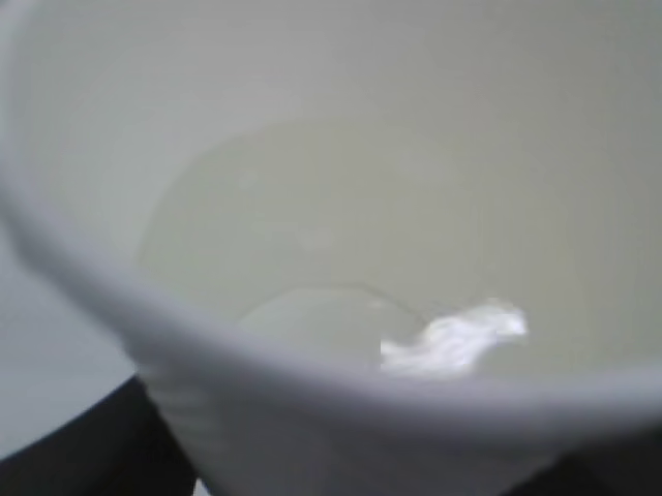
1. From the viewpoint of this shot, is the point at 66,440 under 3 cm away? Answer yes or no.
No.
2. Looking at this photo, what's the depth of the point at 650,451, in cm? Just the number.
7
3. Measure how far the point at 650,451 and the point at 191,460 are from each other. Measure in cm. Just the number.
8
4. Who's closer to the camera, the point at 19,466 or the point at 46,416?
point at 19,466
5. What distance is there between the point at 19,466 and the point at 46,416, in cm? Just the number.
20
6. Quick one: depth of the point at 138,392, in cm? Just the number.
9
